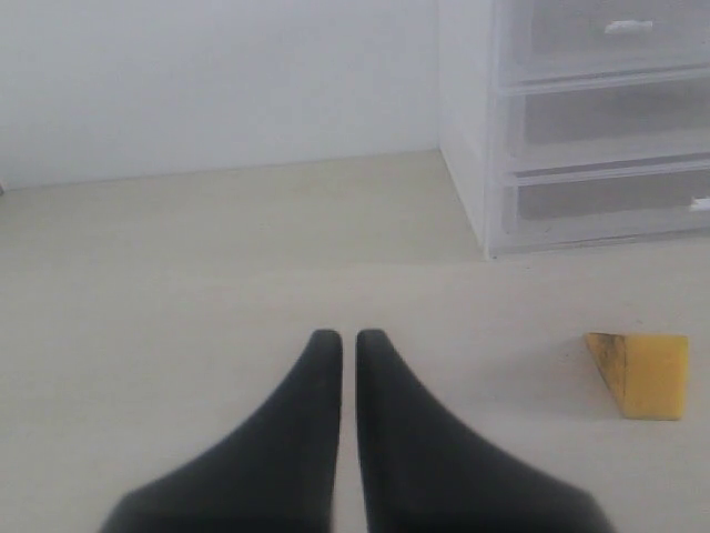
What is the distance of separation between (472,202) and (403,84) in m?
0.203

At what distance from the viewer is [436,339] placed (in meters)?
0.396

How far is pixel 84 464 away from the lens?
333 millimetres

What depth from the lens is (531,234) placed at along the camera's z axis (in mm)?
470

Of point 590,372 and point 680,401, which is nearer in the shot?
point 680,401

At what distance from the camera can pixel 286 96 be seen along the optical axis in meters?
0.646

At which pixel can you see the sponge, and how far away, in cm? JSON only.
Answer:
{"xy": [643, 374], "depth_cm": 31.2}

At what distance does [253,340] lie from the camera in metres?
0.416

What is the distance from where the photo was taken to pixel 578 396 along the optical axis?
0.340 m

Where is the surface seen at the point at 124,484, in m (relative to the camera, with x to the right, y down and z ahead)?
(-0.132, 0.140, 0.318)

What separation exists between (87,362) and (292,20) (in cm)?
40.4

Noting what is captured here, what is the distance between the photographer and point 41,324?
18.09 inches

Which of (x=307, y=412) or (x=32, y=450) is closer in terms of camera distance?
(x=307, y=412)

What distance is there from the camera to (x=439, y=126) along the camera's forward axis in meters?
0.653

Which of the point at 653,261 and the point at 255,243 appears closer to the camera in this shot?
the point at 653,261

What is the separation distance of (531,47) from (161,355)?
1.154 ft

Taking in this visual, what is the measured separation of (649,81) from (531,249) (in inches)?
6.13

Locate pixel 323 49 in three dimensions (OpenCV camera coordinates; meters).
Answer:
(-0.033, -0.216, 0.617)
